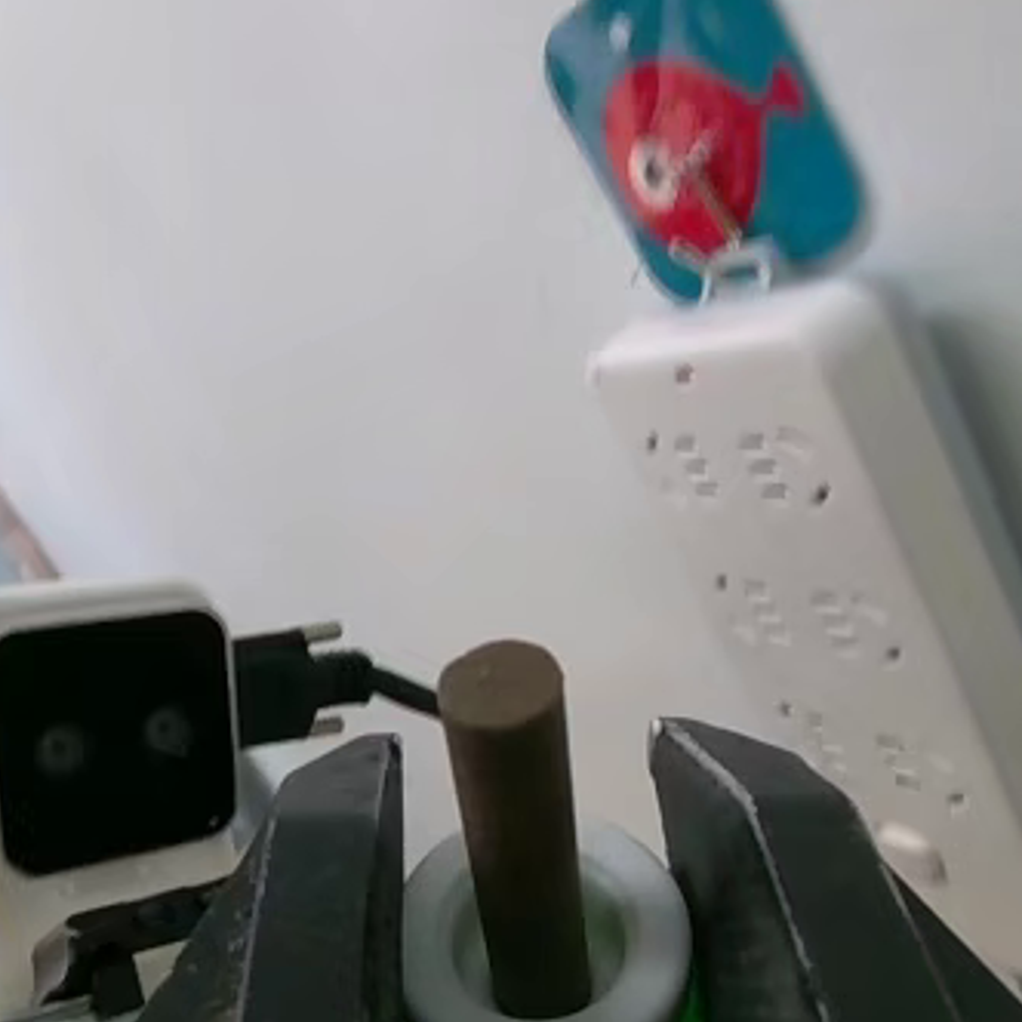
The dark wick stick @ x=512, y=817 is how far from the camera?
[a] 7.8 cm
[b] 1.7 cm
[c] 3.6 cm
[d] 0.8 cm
a
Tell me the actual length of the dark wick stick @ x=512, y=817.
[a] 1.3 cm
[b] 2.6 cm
b
